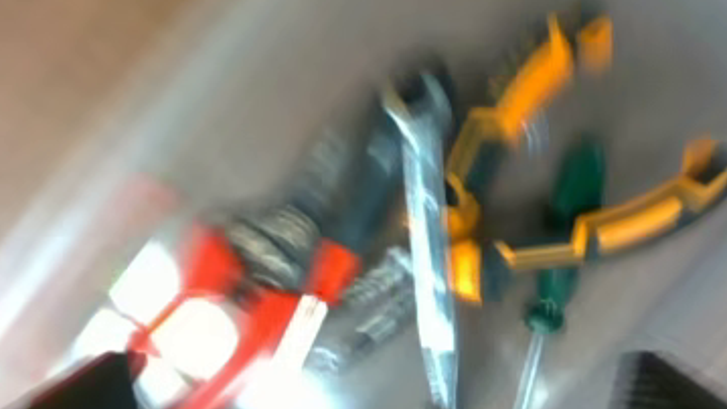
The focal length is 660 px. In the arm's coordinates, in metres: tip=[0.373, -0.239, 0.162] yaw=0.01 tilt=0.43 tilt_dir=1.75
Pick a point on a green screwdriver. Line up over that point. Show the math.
Green screwdriver: pixel (582, 175)
Where the gripper would land: (418, 227)
Offset right in the picture ~ 0.061 m
Offset up in the picture ~ 0.019 m
Picture right, in the arm's axes = (cos(yaw), sin(yaw)) = (cos(0.01), sin(0.01)) = (1.000, 0.010)
Picture up, in the arm's axes = (-sin(yaw), cos(yaw)) = (-0.010, 1.000)
Move = offset right * picture right + offset up * picture up = 0.061 * (1.000, 0.010) + 0.019 * (-0.010, 1.000) = (0.061, 0.020) m
Target = tip + move = (0.373, -0.239) + (0.061, 0.020) = (0.434, -0.219) m
Length of the move = sqrt(0.061**2 + 0.020**2) = 0.064 m
Lined up before moving (within 0.02 m)? 0.064 >= 0.02, so no
